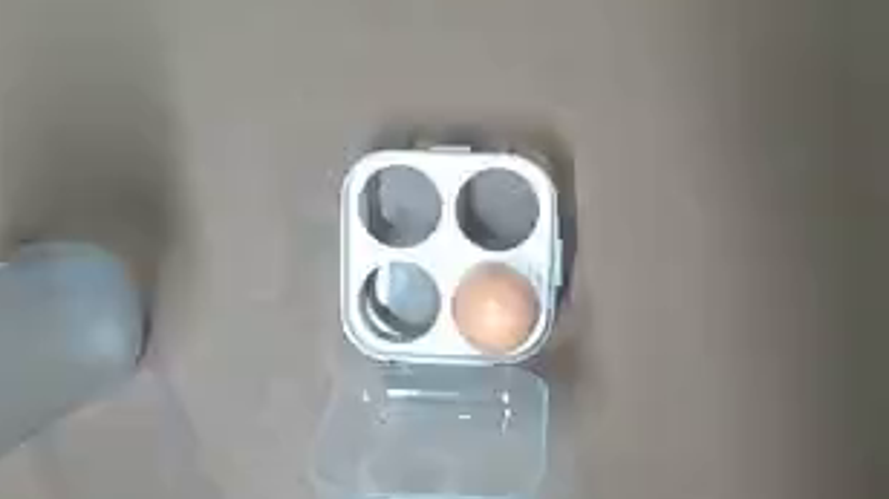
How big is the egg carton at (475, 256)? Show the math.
Physical size ~ 10.7 cm
Edges: (342, 256), (561, 256)
Size in the image = 561 - 342 = 219 px
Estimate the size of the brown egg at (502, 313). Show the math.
Physical size ~ 4.2 cm
Edges: (460, 282), (529, 334)
Size in the image = sqrt((529 - 460)**2 + (334 - 282)**2) = 86 px
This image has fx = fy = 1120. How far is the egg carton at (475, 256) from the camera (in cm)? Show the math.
Distance from the camera = focal length * physical size / size in the image = 1120 * 10.7 / 219 = 54.7 cm
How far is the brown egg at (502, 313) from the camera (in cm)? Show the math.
Distance from the camera = focal length * physical size / size in the image = 1120 * 4.2 / 86 = 54.7 cm
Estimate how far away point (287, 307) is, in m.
0.584
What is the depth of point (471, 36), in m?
0.550
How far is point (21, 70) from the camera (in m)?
0.568
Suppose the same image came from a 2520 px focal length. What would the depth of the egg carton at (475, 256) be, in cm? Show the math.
Distance from the camera = focal length * physical size / size in the image = 2520 * 10.7 / 219 = 123.1 cm
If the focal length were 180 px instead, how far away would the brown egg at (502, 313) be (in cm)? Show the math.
Distance from the camera = focal length * physical size / size in the image = 180 * 4.2 / 86 = 8.8 cm
